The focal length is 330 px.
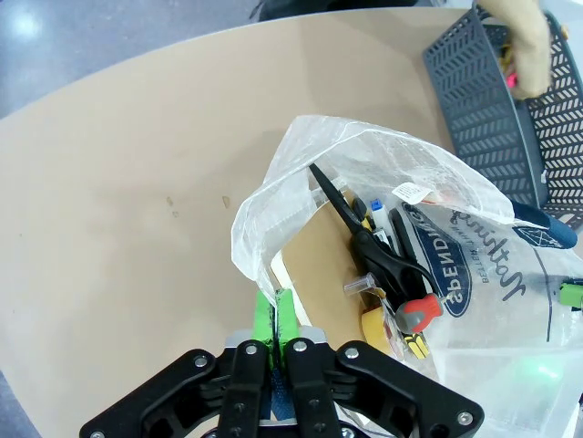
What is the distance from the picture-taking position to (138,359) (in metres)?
0.319

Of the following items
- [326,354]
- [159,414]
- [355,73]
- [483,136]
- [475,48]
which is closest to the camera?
[159,414]

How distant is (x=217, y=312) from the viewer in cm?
33.8

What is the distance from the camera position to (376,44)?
0.370 meters

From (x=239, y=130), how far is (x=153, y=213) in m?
0.125

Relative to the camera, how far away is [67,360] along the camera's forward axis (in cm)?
30.0

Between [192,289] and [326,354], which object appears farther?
[192,289]

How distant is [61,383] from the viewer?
0.297m

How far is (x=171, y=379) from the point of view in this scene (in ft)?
0.292

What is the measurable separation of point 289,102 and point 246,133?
6.0 cm

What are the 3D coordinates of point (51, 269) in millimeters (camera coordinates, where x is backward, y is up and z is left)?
(-297, -51, 267)

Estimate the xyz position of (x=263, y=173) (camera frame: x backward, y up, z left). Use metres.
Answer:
(-0.346, 0.053, 0.029)

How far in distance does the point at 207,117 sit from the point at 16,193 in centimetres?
24.4

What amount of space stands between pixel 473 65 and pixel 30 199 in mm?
512

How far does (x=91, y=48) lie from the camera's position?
1.077 metres

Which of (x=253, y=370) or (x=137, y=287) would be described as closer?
(x=253, y=370)

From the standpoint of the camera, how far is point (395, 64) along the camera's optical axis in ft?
1.231

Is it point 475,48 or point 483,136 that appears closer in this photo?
point 475,48

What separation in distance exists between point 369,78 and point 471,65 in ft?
0.413

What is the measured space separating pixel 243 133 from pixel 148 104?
0.111m

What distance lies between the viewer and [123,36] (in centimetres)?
110.2

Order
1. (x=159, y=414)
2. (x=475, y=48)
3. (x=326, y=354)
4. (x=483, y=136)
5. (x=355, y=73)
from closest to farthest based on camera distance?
(x=159, y=414) → (x=326, y=354) → (x=475, y=48) → (x=483, y=136) → (x=355, y=73)

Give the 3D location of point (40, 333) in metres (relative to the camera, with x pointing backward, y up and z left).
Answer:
(-0.292, -0.129, 0.294)
